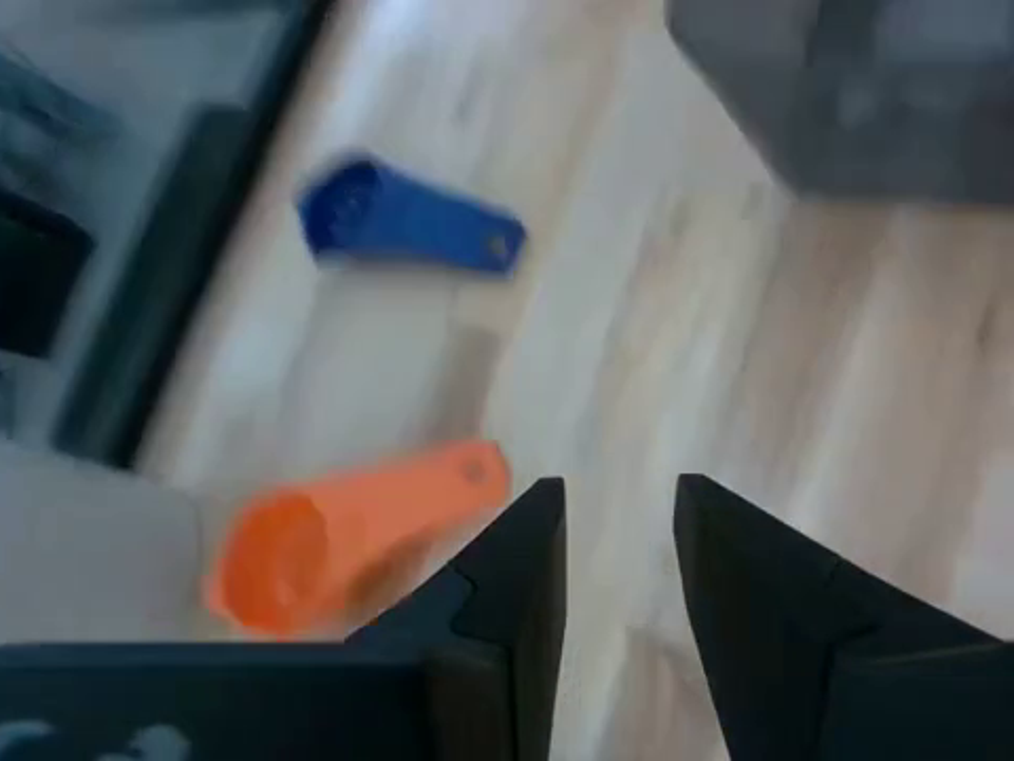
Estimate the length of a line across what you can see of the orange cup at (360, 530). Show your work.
True size ≈ 13.9 cm
Endpoints: (207, 596), (508, 467)
Size in pixels = √((508 - 207)² + (596 - 467)²) = 327 px
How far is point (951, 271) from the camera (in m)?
0.21
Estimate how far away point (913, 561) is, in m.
0.19
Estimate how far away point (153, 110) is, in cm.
222.8
